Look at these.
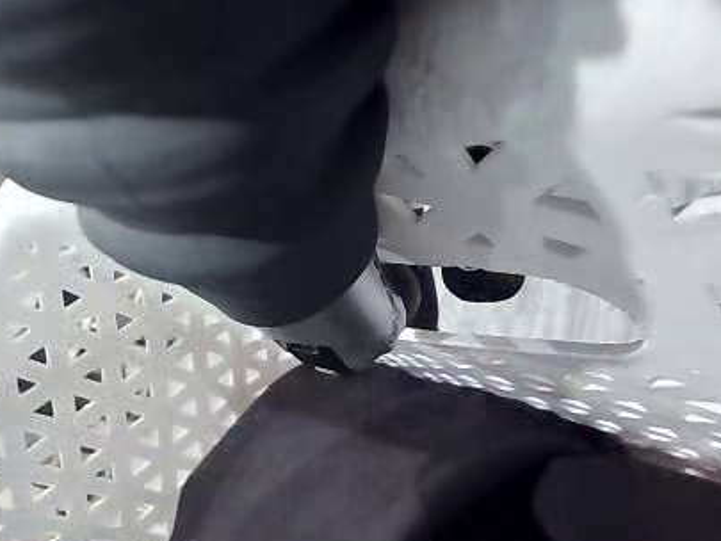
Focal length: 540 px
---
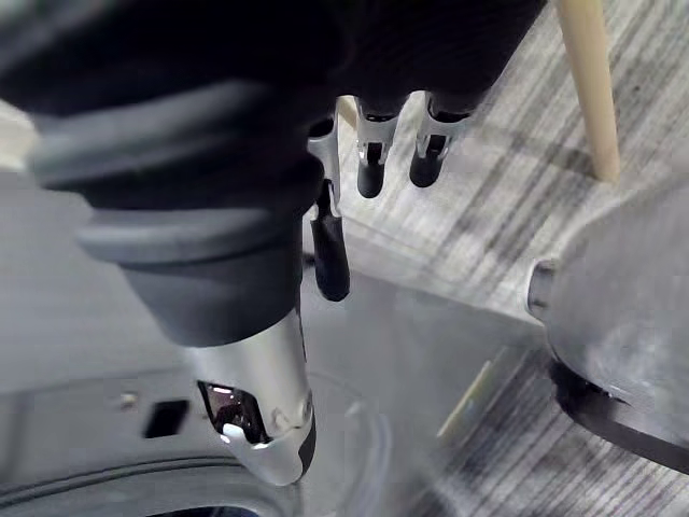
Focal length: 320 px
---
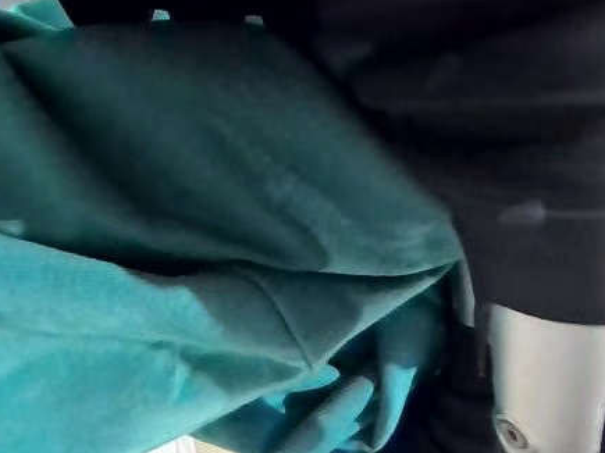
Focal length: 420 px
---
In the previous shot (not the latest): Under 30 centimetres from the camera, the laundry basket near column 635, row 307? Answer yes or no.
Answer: Yes.
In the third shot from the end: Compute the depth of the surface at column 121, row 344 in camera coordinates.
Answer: 20.4 centimetres.
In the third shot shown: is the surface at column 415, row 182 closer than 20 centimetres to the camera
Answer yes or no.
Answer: Yes.
